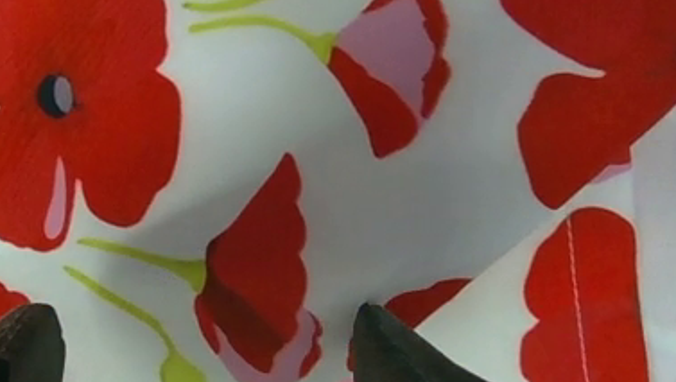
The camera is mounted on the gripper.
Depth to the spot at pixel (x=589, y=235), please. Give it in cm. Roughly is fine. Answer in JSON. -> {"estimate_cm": 18}
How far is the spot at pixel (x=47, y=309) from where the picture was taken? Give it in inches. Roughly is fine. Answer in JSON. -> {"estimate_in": 5}
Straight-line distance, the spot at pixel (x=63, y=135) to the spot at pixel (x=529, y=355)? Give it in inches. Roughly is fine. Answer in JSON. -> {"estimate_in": 5}
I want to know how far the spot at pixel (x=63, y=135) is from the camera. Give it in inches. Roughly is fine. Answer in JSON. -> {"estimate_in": 6}
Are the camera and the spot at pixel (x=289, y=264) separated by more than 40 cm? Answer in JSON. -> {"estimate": false}
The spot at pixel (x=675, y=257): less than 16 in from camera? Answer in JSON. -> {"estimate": true}
